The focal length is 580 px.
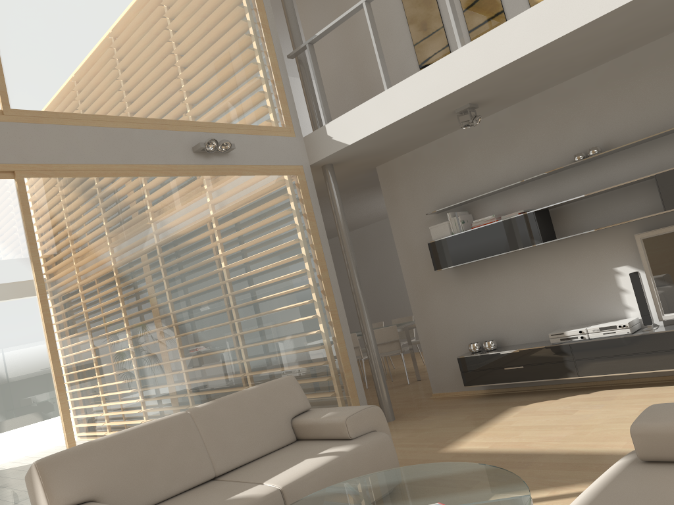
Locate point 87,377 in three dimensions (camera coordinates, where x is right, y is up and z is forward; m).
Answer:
(-1.70, -0.86, 3.98)

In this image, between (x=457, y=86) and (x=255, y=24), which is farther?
(x=255, y=24)

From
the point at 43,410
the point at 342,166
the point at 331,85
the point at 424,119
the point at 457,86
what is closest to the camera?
the point at 43,410

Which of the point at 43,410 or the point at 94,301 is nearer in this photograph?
the point at 43,410

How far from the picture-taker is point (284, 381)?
4.11 m

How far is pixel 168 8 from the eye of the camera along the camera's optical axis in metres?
5.18

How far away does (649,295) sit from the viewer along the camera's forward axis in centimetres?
487

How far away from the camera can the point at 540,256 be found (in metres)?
5.49

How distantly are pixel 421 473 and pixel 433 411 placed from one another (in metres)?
3.12

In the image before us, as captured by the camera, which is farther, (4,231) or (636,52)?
(636,52)

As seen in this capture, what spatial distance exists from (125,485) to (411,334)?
6.70 m

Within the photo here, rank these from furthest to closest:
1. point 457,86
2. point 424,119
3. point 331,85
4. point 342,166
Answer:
point 331,85
point 342,166
point 424,119
point 457,86

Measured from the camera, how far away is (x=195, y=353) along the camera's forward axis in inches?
180

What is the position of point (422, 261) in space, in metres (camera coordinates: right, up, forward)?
(0.94, -0.10, 6.45)

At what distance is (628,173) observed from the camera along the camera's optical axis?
4886 mm

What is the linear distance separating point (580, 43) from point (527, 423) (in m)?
2.92

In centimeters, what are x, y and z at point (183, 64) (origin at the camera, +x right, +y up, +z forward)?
(-136, 166, 515)

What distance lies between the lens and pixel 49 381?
151 inches

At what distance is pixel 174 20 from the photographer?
5194mm

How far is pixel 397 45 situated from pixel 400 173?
139 centimetres

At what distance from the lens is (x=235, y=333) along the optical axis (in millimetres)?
4877

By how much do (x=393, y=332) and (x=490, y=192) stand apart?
2.97m

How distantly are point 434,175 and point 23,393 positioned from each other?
4.29 m
